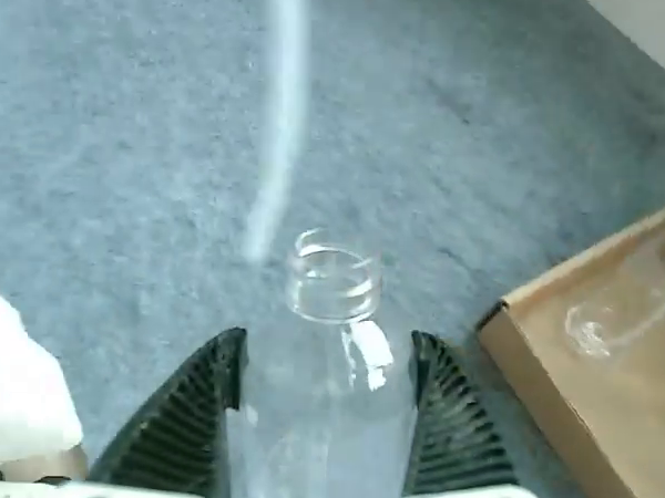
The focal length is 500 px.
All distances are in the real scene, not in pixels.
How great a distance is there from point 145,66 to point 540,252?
0.940 ft

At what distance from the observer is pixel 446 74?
37.6 cm

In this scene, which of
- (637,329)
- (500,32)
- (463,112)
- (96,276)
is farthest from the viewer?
(500,32)

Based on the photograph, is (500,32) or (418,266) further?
(500,32)

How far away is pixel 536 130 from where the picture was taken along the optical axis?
1.179 ft

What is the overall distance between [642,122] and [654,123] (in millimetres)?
10

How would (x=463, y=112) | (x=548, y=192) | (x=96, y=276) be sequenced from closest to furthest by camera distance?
1. (x=96, y=276)
2. (x=548, y=192)
3. (x=463, y=112)

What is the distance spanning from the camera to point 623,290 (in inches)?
11.75

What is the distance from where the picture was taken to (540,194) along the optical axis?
330mm

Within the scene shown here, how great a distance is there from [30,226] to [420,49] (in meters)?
0.293

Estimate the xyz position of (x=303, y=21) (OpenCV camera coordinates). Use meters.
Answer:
(-0.022, -0.175, 0.386)

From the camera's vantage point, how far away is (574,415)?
217 millimetres

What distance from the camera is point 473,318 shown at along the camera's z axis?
279 mm

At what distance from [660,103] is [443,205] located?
8.68 inches

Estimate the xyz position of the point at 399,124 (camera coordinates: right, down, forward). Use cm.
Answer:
(4.6, -8.6, 34.5)

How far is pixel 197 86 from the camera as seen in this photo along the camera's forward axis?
0.340 m

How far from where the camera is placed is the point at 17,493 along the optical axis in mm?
198

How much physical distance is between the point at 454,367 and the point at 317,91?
0.283m

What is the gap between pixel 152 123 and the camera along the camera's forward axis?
0.320 metres

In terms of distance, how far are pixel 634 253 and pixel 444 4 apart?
25.2cm

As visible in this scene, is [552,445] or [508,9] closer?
[552,445]

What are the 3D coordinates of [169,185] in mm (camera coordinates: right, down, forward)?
(-97, -38, 298)

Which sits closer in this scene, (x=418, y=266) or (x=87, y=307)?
(x=87, y=307)
